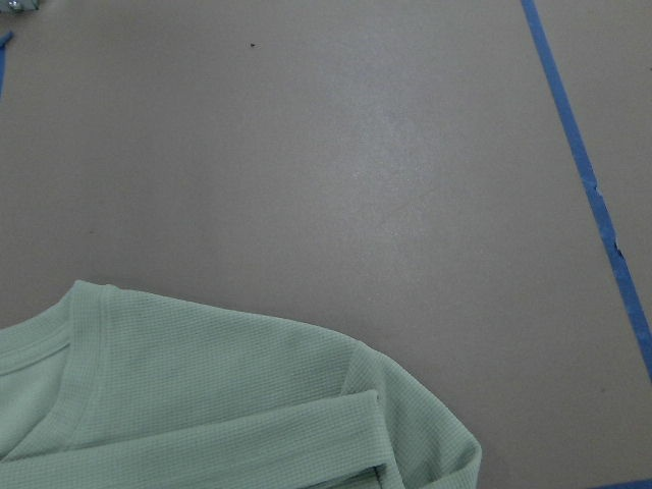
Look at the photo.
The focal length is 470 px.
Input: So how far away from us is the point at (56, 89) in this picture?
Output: Looks like 335 mm.
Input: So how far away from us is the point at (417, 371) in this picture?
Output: Looks like 270 mm.
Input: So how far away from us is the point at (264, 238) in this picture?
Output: Looks like 297 mm.
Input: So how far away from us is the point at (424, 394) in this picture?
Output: Looks like 264 mm.
